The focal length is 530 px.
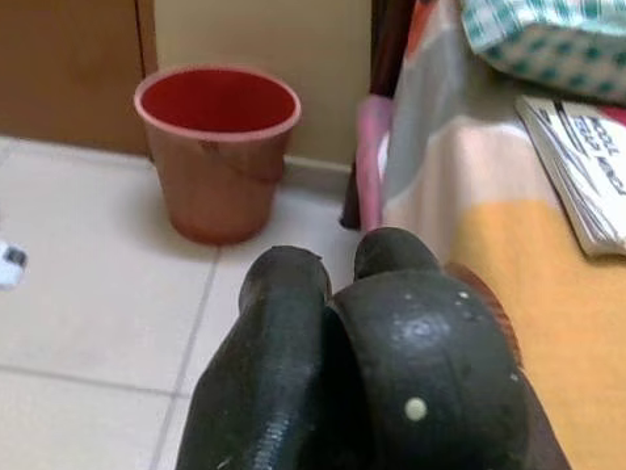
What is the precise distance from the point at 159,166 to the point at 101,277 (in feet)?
0.787

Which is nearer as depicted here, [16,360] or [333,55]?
[16,360]

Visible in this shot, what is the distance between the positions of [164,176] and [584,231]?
79.2cm

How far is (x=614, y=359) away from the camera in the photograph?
330 millimetres

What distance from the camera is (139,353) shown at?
91.3 centimetres

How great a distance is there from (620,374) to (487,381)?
0.996ft

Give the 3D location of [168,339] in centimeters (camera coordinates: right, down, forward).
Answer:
(-25.3, 18.2, 93.7)

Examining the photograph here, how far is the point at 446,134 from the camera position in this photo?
536 millimetres

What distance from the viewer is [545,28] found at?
46.3 centimetres

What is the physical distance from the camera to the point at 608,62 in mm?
491

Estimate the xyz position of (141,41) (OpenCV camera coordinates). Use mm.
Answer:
(-349, -394, 1080)

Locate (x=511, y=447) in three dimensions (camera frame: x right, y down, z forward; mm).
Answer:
(26, 28, 72)

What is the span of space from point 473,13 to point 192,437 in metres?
0.515

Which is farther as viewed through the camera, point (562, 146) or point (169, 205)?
point (169, 205)

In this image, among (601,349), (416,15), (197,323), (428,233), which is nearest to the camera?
(601,349)

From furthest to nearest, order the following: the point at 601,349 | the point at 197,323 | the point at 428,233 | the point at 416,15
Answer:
1. the point at 197,323
2. the point at 416,15
3. the point at 428,233
4. the point at 601,349

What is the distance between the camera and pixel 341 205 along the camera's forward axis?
124.4 centimetres

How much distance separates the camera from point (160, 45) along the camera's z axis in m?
1.080

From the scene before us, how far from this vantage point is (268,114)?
1074 mm

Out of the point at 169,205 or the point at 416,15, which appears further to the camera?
the point at 169,205

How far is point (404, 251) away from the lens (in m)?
0.093

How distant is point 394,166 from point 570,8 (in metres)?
0.273
